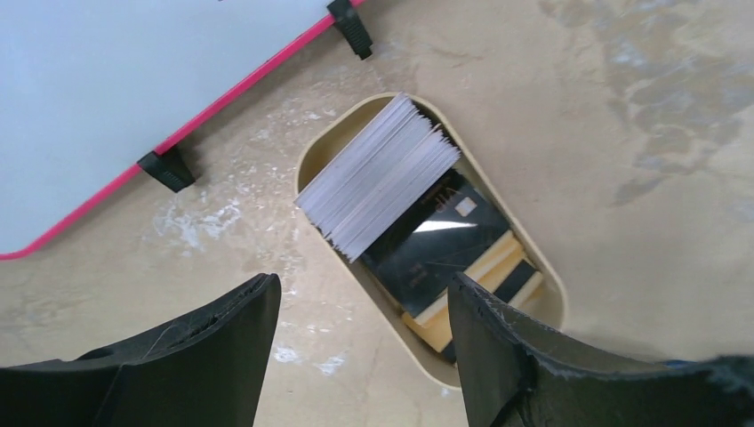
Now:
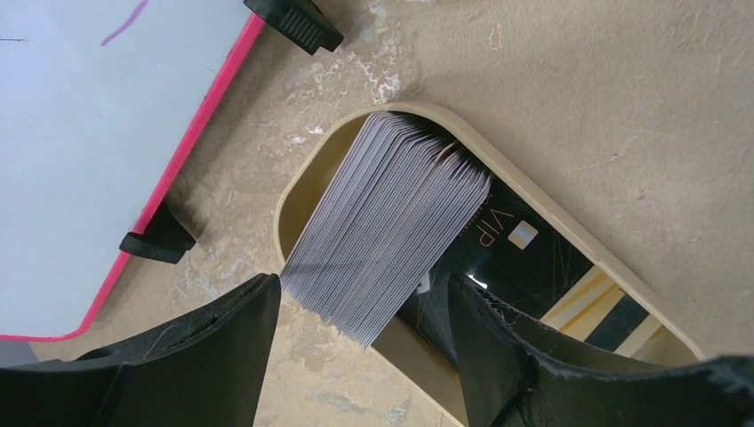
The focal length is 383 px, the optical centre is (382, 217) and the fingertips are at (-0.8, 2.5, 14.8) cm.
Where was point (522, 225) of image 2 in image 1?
[466, 200]
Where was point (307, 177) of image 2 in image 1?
[332, 132]
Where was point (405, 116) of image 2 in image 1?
[414, 103]
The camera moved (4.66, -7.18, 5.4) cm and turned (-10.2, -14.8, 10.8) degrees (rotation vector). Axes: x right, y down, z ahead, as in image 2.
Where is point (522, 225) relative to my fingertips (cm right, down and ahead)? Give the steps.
In image 1: (466, 200)
Lens distortion: small
With the camera's turn undone = (466, 200) rotated by (10.2, 14.8, -10.8) degrees = (570, 97)
Shift in y = 97 − 225 = -128 px
Pixels from centre = 97 − 217 = -120 px
Depth = (focal length × move down − pixels from centre × move ahead) ÷ shift = (383 × (-7.18) − (-120) × 5.4) ÷ (-128) = (-2749.94 − (-648)) ÷ (-128) = -2101.94 ÷ (-128) = 16.4 cm
Right of the camera = (x − centre x) × depth ÷ focal length = (522 − 382) × 16.4 ÷ 383 = 6.0 cm
Down from the camera = (y − centre y) × depth ÷ focal length = (225 − 217) × 16.4 ÷ 383 = 0.3 cm
Offset = (right, down, depth) − fingertips = (6.0, 0.3, 16.4) − (-0.8, 2.5, 14.8) = (6.8, -2.2, 1.6) cm
Would closing now pinch that exact spot? no
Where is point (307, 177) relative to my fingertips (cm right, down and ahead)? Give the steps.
In image 1: (332, 132)
Lens distortion: small
With the camera's turn undone = (332, 132) rotated by (10.2, 14.8, -10.8) degrees = (409, 60)
Shift in y = 60 − 177 = -117 px
Pixels from centre = 60 − 217 = -157 px
Depth = (focal length × move down − pixels from centre × move ahead) ÷ shift = (383 × (-7.18) − (-157) × 5.4) ÷ (-117) = (-2749.94 − (-847.8)) ÷ (-117) = -1902.14 ÷ (-117) = 16.3 cm
Right of the camera = (x − centre x) × depth ÷ focal length = (307 − 382) × 16.3 ÷ 383 = -3.2 cm
Down from the camera = (y − centre y) × depth ÷ focal length = (177 − 217) × 16.3 ÷ 383 = -1.7 cm
Offset = (right, down, depth) − fingertips = (-3.2, -1.7, 16.3) − (-0.8, 2.5, 14.8) = (-2.4, -4.2, 1.5) cm
Would closing now pinch that exact spot? no
